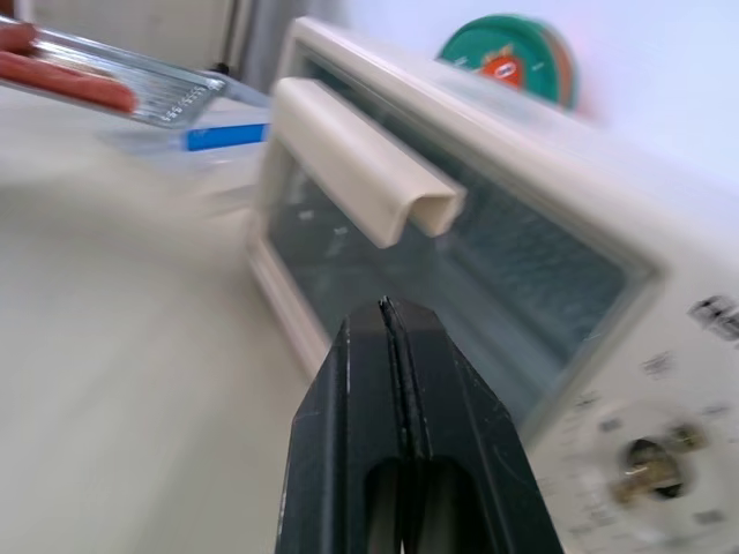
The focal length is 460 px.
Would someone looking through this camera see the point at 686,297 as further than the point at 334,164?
No

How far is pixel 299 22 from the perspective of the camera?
0.923 feet

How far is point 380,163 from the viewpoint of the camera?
0.18 m

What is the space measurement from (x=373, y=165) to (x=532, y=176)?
0.06m

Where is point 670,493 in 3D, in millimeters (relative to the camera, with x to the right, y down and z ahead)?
(89, 63, 131)

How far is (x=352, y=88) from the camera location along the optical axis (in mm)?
243

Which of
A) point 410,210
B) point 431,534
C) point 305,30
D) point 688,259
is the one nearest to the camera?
point 431,534

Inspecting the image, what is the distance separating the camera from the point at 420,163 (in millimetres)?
195

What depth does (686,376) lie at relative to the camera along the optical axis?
0.409 feet

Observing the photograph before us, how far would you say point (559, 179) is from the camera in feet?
0.49

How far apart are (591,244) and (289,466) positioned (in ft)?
0.43

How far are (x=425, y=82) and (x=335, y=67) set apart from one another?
75mm

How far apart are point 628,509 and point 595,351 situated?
0.162 feet

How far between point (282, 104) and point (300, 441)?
220 millimetres

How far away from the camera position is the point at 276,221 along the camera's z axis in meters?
0.34

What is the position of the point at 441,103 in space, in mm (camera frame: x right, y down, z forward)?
(32, -71, 186)

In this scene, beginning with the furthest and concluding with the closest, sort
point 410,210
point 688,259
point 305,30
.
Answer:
point 305,30, point 410,210, point 688,259

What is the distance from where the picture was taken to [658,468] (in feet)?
0.44

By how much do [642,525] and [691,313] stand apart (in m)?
0.07

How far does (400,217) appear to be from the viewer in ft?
0.54

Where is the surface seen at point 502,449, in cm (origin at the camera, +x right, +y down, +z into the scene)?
(1.8, 2.3, 6.0)

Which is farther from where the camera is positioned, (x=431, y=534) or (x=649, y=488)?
(x=649, y=488)

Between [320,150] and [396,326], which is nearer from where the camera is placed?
[396,326]
